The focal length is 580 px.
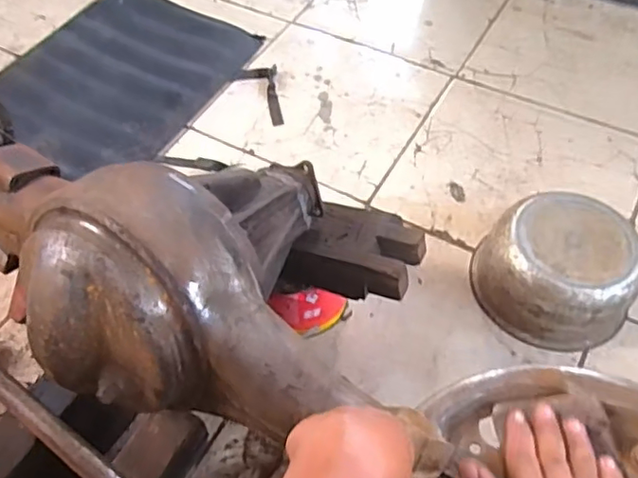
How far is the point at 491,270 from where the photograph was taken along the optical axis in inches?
35.14

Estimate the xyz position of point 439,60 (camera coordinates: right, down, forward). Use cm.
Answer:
(25.4, -38.3, 127.2)

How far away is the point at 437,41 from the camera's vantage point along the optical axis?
130.6 cm

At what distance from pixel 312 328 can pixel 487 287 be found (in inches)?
10.86

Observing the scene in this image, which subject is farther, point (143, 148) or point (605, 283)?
point (143, 148)

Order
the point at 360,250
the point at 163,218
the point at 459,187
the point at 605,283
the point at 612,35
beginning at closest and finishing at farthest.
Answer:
the point at 163,218 < the point at 360,250 < the point at 605,283 < the point at 459,187 < the point at 612,35

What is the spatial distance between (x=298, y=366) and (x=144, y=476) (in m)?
0.259

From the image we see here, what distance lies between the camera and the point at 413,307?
92.6 cm

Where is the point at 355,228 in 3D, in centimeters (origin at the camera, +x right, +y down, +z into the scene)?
(4.5, -1.3, 75.3)

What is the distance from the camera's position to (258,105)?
3.872ft

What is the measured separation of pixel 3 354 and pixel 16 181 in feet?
1.273

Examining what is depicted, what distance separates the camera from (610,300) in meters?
0.814

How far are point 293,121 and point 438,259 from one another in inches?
16.19

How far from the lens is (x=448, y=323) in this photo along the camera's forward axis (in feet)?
2.987

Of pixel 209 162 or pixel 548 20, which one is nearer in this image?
pixel 209 162

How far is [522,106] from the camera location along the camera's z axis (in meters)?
1.186

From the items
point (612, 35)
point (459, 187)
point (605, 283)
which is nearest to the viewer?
point (605, 283)

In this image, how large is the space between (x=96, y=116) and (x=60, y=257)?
72.9 centimetres

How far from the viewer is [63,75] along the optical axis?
118.8 cm

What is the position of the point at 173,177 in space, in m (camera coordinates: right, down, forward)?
(-0.139, -0.059, 0.543)

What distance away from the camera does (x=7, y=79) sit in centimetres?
117.1

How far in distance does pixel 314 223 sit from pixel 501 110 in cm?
59.9

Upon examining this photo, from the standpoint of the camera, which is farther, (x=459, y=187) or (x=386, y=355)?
(x=459, y=187)
